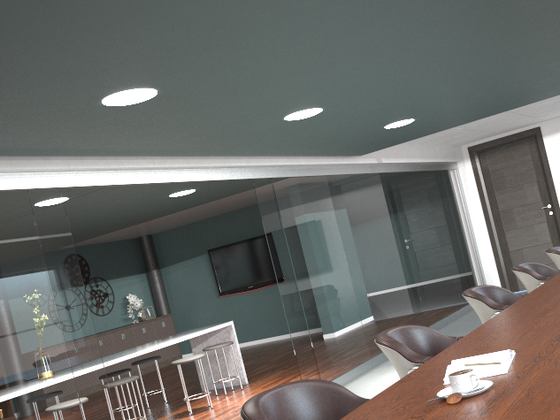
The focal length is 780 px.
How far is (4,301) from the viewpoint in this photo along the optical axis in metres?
4.11

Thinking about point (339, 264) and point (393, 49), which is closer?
point (393, 49)

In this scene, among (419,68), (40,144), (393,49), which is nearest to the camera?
(393,49)

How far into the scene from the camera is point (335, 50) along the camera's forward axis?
3.61m

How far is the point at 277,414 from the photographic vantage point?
2431 millimetres

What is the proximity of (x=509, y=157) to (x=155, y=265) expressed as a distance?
6.32 meters

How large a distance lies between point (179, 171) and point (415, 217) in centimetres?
423

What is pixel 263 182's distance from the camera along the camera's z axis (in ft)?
21.3

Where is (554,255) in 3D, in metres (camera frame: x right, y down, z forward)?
(2.16, 0.35, 6.03)

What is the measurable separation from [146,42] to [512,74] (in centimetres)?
317

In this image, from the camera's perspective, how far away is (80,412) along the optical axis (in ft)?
14.2

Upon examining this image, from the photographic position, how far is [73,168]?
4.63 meters

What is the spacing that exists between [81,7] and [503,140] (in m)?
8.94

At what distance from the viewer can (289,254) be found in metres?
6.56

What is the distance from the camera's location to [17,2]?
7.57ft

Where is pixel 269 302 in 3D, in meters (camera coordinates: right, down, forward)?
(-0.17, 1.51, 12.72)

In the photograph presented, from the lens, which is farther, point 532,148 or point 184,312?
point 184,312

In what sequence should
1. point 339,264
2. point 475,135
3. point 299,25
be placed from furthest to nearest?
point 475,135, point 339,264, point 299,25

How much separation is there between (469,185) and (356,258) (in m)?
3.87

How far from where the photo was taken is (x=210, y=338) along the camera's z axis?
8626mm

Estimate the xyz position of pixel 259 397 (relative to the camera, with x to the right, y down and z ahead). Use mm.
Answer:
(-63, 581, 2412)

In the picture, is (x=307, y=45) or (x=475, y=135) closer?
(x=307, y=45)

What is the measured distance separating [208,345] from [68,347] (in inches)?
171
